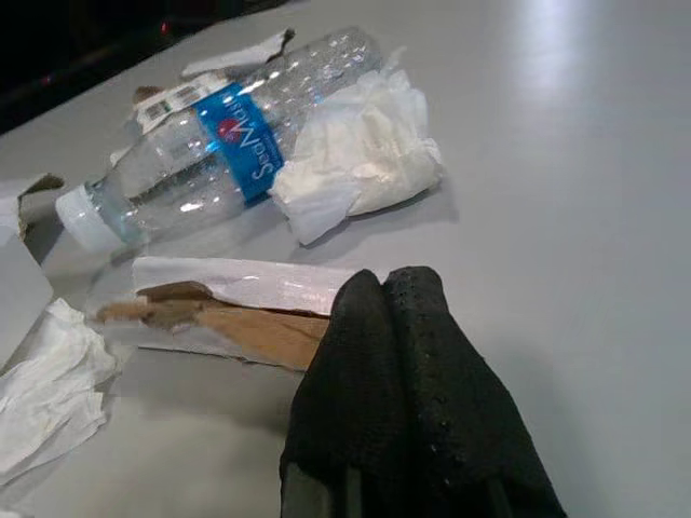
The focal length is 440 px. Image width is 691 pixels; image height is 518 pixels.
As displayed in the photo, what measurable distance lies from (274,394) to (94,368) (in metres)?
0.066

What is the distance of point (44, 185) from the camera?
24.8 cm

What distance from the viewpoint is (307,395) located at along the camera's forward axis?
0.215 feet

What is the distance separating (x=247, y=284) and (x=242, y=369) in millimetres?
26

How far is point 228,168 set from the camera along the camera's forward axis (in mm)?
193

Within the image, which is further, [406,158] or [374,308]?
[406,158]

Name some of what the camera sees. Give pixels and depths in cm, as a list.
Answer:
- crumpled tissue (362,162): 16.3 cm
- torn white-and-brown cardboard scrap (226,307): 14.0 cm

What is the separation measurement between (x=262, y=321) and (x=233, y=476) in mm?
43

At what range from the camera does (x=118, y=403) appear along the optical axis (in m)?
0.132

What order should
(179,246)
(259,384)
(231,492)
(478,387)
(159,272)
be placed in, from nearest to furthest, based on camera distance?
(478,387)
(231,492)
(259,384)
(159,272)
(179,246)

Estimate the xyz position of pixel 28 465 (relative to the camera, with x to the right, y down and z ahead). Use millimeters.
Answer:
(-87, 56, 119)

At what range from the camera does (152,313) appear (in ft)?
0.466

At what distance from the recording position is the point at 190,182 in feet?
0.652

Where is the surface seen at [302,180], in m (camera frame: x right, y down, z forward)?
(-0.018, -0.030, 0.163)

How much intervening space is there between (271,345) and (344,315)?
5.6 cm

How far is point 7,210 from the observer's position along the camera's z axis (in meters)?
0.217

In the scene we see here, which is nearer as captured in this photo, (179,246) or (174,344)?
(174,344)

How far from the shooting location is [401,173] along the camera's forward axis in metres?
0.160
